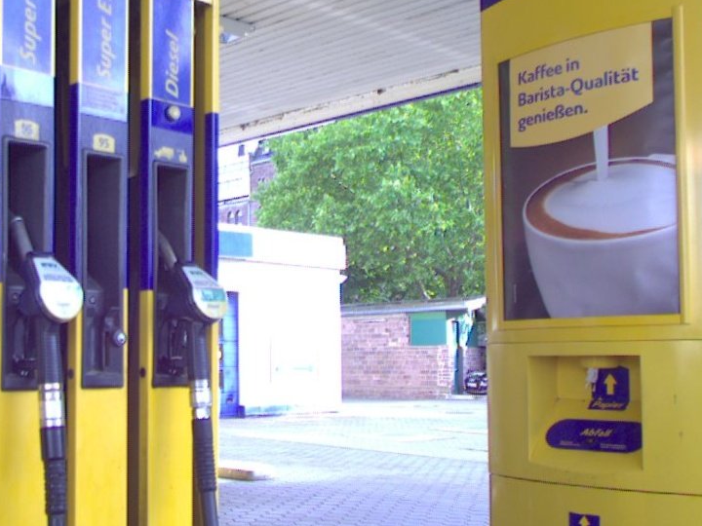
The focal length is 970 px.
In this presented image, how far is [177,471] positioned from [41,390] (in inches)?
382

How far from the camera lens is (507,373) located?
3.95 m

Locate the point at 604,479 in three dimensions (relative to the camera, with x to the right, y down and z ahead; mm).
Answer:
(3052, 2601, 12761)

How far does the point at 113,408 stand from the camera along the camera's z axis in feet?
33.1

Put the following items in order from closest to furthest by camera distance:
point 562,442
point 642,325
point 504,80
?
point 642,325 < point 504,80 < point 562,442

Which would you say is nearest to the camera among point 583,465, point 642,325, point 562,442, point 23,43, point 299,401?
point 23,43

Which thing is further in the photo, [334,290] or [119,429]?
[334,290]

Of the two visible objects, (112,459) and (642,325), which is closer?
(642,325)

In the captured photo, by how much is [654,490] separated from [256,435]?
8093 millimetres

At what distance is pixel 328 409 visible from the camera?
25.5m

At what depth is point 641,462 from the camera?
50.2ft

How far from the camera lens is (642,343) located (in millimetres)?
3623

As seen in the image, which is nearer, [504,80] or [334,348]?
[504,80]

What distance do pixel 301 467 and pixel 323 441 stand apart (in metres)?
4.45

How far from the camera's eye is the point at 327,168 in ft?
132

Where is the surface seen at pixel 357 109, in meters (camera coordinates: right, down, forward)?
(0.04, -1.96, 13.32)

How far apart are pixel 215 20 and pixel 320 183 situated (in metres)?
39.5

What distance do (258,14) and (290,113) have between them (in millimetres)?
12136

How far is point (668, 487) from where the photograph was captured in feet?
39.1

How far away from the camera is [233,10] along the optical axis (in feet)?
5.89

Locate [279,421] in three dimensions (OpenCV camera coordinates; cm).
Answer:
(-165, 348, 2207)

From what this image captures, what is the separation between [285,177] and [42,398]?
23.8 meters

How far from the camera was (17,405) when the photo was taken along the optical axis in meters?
19.7
